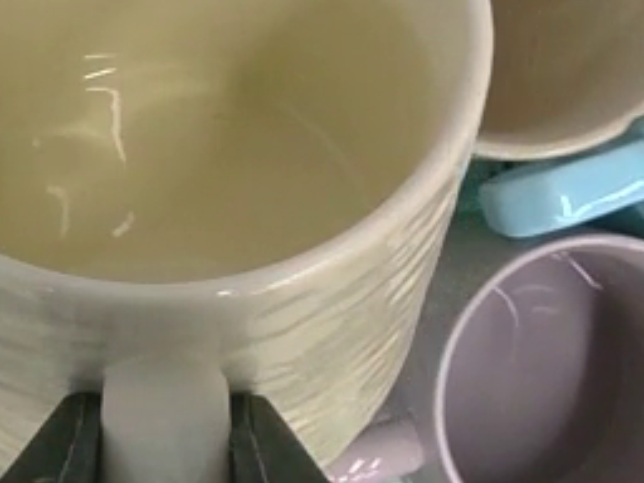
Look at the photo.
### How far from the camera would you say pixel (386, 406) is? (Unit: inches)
12.3

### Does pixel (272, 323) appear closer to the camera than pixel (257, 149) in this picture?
yes

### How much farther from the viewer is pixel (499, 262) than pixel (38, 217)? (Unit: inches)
3.9

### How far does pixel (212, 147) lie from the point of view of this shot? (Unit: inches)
7.9

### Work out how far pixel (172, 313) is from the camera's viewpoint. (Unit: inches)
5.0

